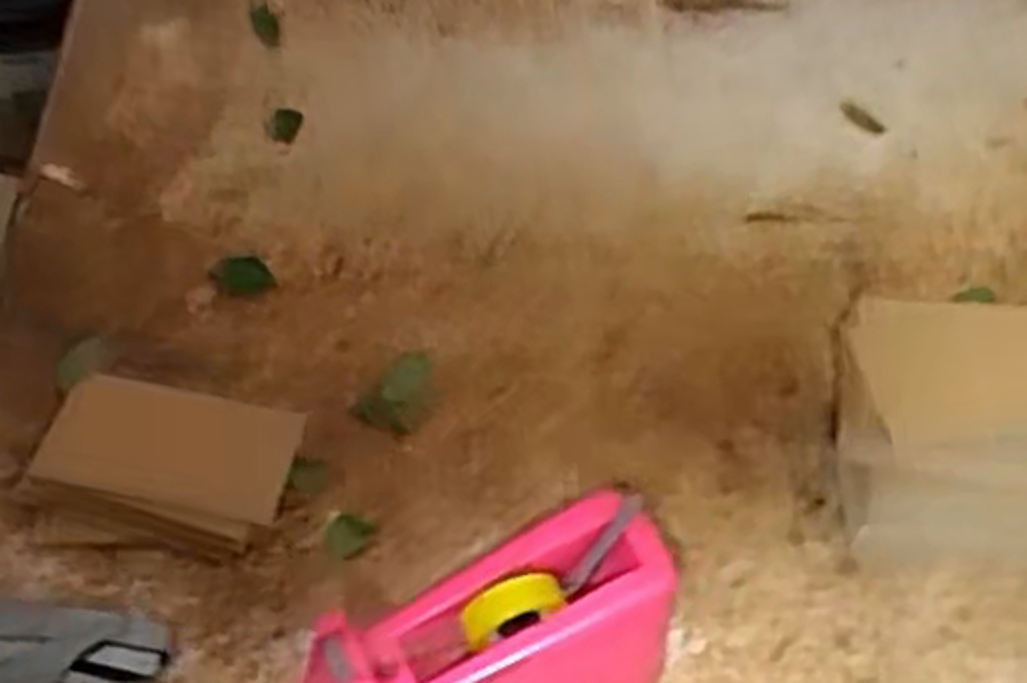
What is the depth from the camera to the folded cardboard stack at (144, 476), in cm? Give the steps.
Opposite edges: (43, 434), (283, 493)
True span parallel to the image plane ≈ 14.7 cm
Apparent span = √((283 - 43)² + (493 - 434)²) = 247 px
Focal length ≈ 1350 px
Depth = focal length · true span / apparent span = 1350 · 14.7 / 247 = 80.3 cm
